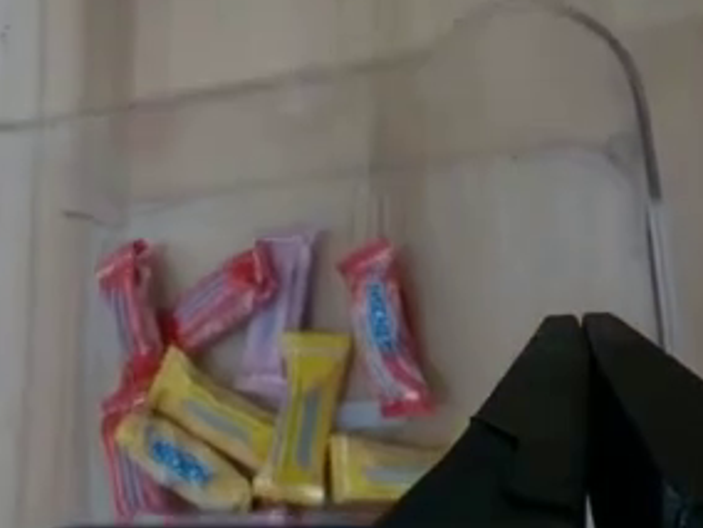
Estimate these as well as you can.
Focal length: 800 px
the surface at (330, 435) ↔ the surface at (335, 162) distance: 10.2 centimeters
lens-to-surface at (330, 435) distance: 30.0 centimeters
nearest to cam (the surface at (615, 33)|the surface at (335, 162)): the surface at (615, 33)
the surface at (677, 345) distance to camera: 25.5 centimeters
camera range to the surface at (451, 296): 29.1 centimeters
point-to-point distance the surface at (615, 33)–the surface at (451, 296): 11.1 centimeters
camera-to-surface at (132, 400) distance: 32.7 centimeters
